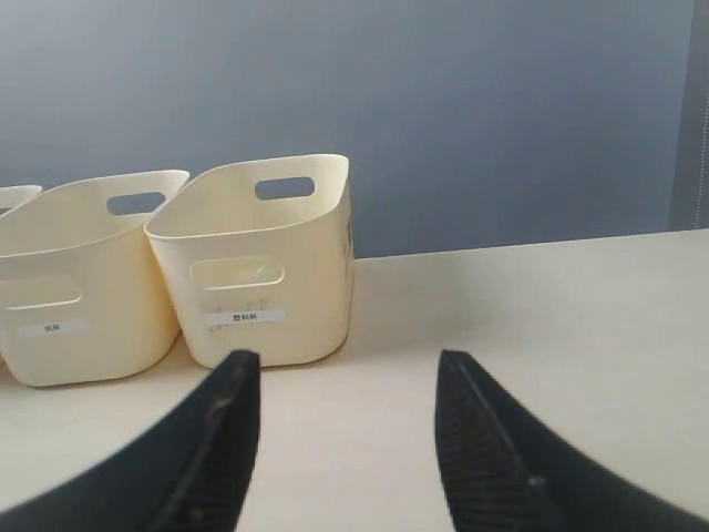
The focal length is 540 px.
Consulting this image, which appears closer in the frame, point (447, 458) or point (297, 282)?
point (447, 458)

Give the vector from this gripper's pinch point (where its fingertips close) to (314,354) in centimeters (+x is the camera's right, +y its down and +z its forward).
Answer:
(-3.5, 6.9, 37.4)

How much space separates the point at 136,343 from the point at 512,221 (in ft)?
2.24

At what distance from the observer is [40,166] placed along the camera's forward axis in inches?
39.40

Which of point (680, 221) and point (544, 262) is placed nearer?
point (544, 262)

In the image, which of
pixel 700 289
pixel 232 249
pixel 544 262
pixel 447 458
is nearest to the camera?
pixel 447 458

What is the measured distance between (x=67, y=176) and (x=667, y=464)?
3.296 feet

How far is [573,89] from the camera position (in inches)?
34.55

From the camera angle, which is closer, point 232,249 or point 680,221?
point 232,249

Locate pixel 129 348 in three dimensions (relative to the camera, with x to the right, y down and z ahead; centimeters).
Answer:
(-20.7, 9.8, 50.9)

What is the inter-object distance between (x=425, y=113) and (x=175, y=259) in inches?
22.53

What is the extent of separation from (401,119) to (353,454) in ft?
2.07

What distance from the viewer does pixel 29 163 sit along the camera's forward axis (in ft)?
3.28

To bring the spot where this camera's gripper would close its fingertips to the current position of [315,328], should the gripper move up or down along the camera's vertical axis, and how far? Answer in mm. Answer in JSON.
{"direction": "down", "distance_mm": 45}

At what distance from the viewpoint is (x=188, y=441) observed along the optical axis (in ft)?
0.26

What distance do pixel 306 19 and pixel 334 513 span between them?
728 mm

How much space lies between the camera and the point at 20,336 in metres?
0.49

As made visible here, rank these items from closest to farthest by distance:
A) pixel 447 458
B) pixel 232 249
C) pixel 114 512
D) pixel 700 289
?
pixel 114 512, pixel 447 458, pixel 232 249, pixel 700 289

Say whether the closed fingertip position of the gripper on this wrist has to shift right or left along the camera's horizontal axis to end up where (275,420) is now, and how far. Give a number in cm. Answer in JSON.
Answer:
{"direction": "left", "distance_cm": 6.1}

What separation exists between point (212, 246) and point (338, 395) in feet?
0.53

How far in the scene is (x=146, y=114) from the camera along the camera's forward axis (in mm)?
936

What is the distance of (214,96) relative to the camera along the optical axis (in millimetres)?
914

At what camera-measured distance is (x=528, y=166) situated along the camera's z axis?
931 millimetres

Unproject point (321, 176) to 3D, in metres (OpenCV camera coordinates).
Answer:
(-0.038, -0.080, 0.659)

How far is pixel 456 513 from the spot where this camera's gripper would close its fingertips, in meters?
0.03

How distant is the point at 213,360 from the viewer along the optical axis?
0.50 m

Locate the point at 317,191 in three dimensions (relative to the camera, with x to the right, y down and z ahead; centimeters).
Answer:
(-4.4, -6.3, 66.8)
